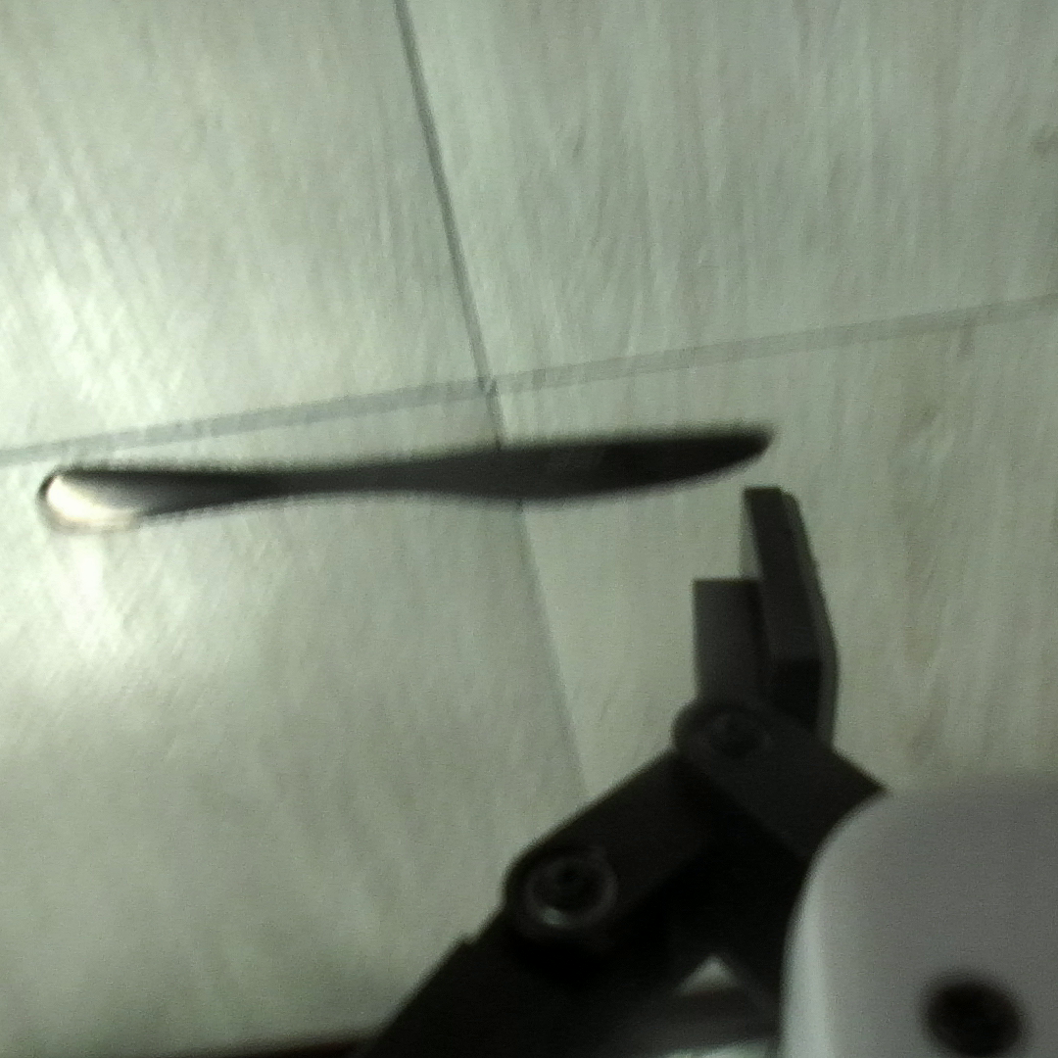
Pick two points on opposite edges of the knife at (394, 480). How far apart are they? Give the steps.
True span ≈ 24.2 cm
Endpoints: (37, 501), (754, 459)
Span in pixels = √((754 − 37)² + (501 − 459)²) = 718 px
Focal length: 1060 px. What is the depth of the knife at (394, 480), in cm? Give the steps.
Distance from the camera = focal length × true span ÷ span in pixels = 1060 × 24.2 ÷ 718 = 35.7 cm
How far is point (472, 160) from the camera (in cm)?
30.7
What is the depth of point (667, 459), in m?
0.358
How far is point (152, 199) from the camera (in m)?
0.309
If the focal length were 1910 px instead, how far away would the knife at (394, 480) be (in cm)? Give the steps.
Distance from the camera = focal length × true span ÷ span in pixels = 1910 × 24.2 ÷ 718 = 64.4 cm
